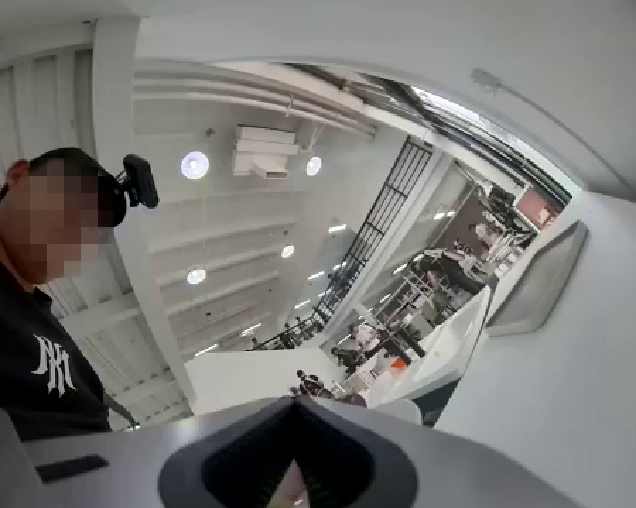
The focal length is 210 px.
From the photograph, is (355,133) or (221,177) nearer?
(221,177)

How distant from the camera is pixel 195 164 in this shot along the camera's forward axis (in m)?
3.648

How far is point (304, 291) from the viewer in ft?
23.647

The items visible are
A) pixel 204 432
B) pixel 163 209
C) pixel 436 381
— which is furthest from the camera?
pixel 163 209

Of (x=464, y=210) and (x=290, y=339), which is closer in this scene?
(x=464, y=210)

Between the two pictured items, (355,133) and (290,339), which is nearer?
(355,133)

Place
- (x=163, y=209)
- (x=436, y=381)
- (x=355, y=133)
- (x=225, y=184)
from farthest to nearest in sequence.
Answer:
(x=355, y=133)
(x=225, y=184)
(x=163, y=209)
(x=436, y=381)

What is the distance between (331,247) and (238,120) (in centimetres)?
418.3

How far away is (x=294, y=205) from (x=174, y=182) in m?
3.306

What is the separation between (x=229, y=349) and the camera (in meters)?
6.535

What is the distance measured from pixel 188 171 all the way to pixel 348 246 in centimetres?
469.6

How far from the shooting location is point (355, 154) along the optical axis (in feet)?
18.929

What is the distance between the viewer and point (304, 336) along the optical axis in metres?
6.684

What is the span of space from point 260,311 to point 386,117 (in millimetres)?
6867

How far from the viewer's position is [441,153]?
455.3 cm

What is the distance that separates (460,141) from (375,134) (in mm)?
2378

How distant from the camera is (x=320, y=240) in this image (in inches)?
255.91

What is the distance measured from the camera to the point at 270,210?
5682 millimetres

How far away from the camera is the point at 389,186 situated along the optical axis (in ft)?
18.067

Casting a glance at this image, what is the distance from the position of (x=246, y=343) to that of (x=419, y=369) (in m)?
7.261

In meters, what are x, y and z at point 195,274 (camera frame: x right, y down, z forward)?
(-3.149, 0.454, 4.966)

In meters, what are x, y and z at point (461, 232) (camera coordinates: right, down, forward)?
(3.756, -0.674, 5.213)

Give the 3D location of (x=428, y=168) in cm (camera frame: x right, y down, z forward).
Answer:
(260.8, -206.1, 478.7)
